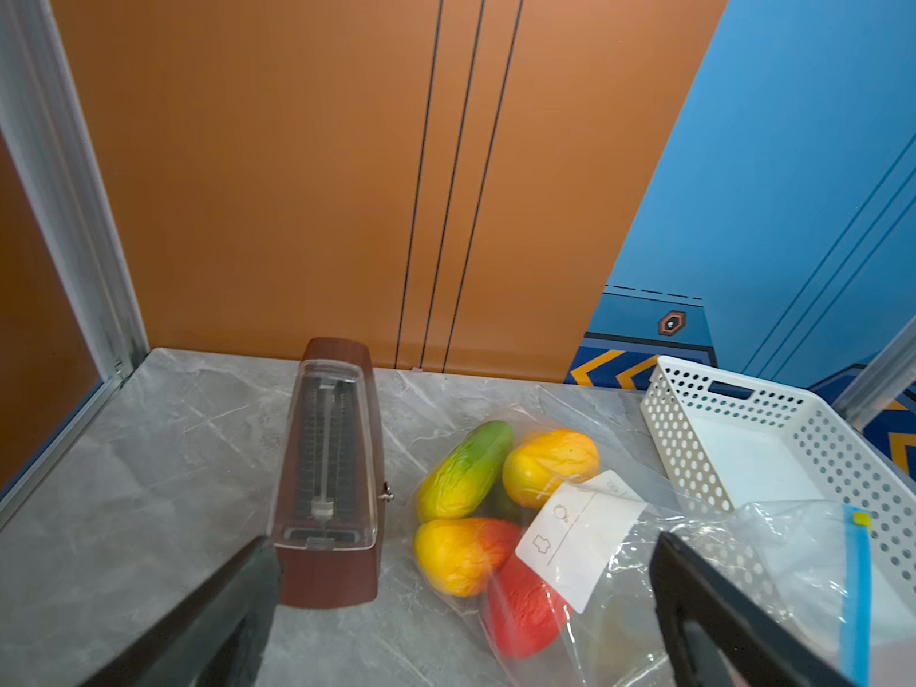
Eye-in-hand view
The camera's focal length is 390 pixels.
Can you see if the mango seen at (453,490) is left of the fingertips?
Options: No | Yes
Yes
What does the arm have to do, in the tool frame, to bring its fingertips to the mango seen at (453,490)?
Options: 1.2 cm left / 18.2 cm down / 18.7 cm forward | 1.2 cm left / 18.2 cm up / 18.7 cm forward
1.2 cm left / 18.2 cm down / 18.7 cm forward
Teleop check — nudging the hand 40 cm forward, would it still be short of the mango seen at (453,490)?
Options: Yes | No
No
